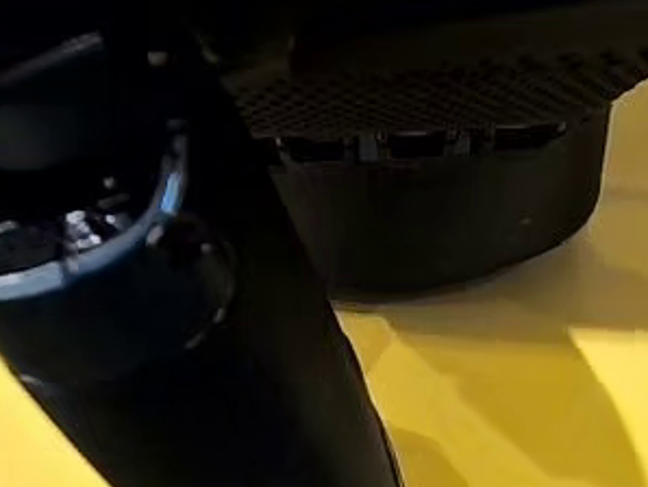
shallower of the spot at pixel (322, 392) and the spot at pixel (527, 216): the spot at pixel (322, 392)
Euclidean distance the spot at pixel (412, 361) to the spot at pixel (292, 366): 114 millimetres
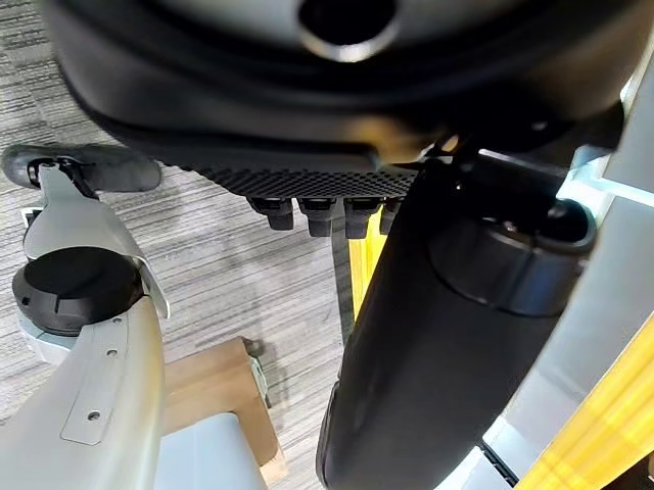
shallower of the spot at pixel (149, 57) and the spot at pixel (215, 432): the spot at pixel (149, 57)
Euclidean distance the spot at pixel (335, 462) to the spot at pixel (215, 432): 593 millimetres
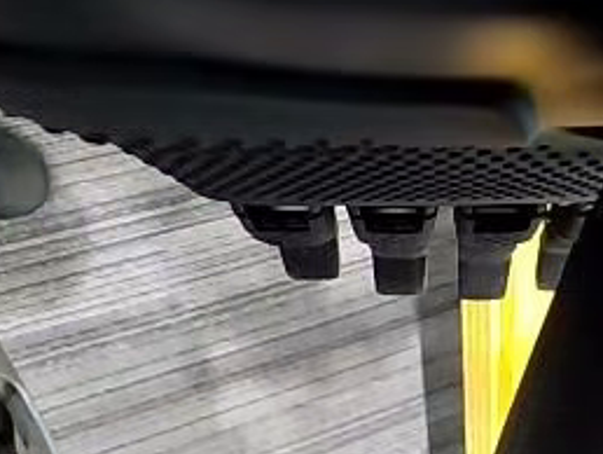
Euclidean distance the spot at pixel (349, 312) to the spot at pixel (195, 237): 170 millimetres
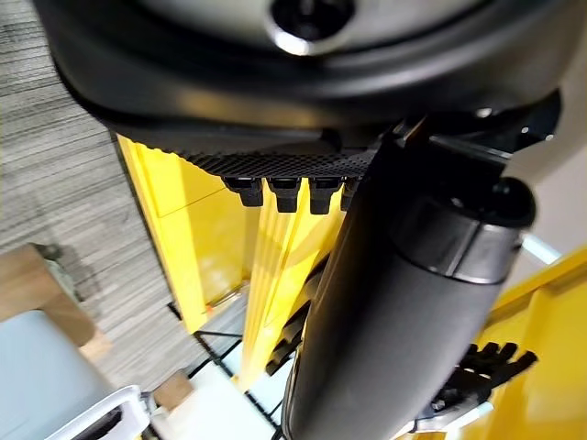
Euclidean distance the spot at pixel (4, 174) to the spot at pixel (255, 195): 764 millimetres
